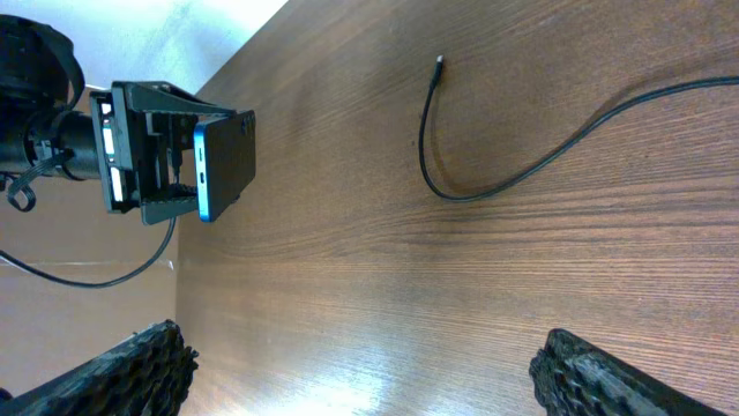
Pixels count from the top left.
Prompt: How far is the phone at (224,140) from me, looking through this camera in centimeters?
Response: Approximately 29.9cm.

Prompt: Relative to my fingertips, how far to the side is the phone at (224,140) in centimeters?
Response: Maybe 11.5cm to the left.

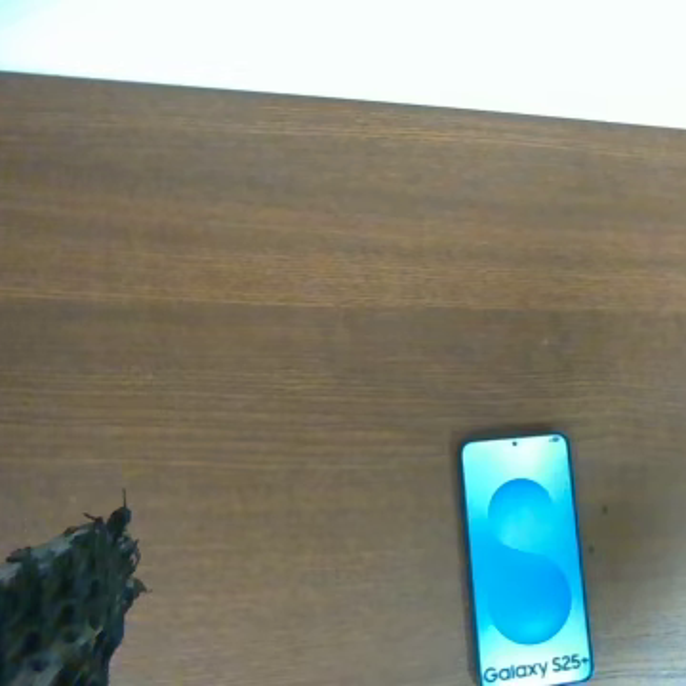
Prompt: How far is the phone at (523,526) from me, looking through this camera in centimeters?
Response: Approximately 39.9cm.

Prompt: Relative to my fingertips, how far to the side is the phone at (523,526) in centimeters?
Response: Maybe 6.1cm to the right.

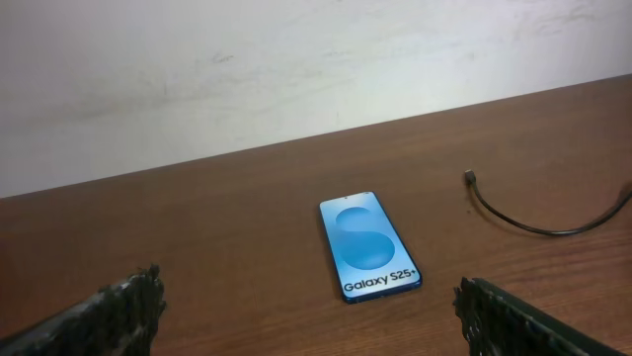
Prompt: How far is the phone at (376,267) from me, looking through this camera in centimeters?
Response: Approximately 31.5cm.

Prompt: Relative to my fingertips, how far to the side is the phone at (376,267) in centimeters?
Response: Maybe 5.9cm to the right.

